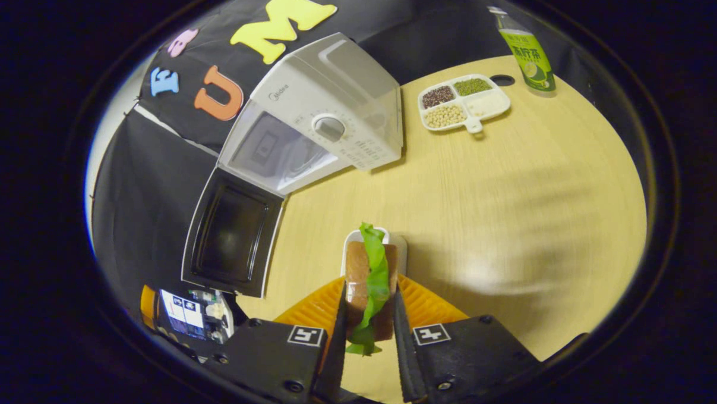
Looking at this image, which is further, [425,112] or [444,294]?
[425,112]

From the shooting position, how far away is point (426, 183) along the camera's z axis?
24.9 centimetres

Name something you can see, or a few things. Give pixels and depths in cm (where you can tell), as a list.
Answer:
- green bottle (527, 43)
- small white dish (400, 254)
- microwave (325, 103): 19.7 cm

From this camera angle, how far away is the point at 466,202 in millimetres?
196

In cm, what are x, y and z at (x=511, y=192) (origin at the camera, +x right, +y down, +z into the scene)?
(16.6, -1.2, 15.9)

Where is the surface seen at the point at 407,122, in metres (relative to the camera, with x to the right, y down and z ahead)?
(0.095, -0.176, 0.333)

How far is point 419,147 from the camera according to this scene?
0.941 feet

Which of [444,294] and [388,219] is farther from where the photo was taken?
[388,219]

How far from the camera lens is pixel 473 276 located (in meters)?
0.154

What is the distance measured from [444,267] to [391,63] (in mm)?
610

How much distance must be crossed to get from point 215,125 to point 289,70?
980mm

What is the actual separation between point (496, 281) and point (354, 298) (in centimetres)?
14.2

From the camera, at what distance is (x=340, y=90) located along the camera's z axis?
200 mm

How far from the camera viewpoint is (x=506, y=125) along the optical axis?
0.183 meters

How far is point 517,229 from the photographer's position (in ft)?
0.458

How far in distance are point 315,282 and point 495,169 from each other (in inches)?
13.99

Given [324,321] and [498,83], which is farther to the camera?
[498,83]

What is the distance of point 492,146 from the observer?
0.193 m
